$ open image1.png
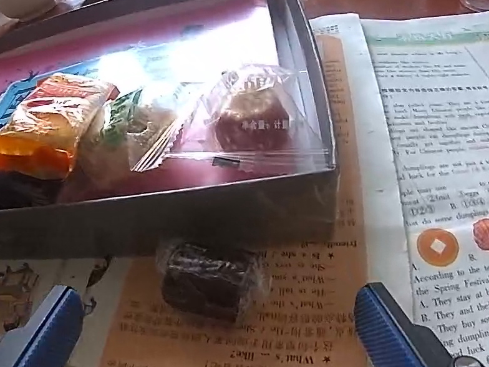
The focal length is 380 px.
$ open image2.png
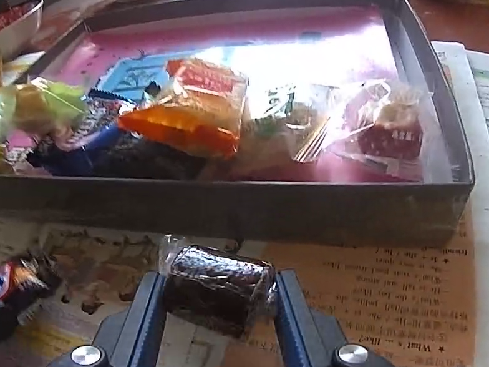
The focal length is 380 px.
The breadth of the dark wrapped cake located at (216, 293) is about 3.1 cm.
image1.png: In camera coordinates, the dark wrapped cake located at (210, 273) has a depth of 12.1 cm.
